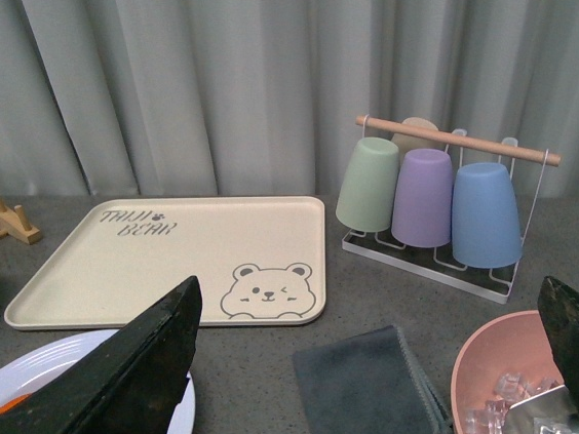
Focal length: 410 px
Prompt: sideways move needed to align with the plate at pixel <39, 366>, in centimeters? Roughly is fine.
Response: left: 29 cm

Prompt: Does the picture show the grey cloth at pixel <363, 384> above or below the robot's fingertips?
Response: below

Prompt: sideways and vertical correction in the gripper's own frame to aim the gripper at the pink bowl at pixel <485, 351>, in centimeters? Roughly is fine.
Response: right: 13 cm, down: 22 cm

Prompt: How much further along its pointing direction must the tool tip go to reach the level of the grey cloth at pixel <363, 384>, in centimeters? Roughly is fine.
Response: ~18 cm

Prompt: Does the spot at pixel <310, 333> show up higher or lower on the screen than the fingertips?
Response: lower

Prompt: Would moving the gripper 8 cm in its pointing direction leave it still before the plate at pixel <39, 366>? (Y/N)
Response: Y

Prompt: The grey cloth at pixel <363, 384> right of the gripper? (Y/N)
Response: Y

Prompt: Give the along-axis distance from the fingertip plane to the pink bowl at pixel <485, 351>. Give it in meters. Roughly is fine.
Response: ~0.16 m

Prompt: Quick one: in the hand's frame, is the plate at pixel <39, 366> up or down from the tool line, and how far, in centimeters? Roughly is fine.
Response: down: 28 cm

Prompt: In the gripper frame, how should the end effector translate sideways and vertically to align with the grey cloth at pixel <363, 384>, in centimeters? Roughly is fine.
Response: right: 3 cm, down: 29 cm

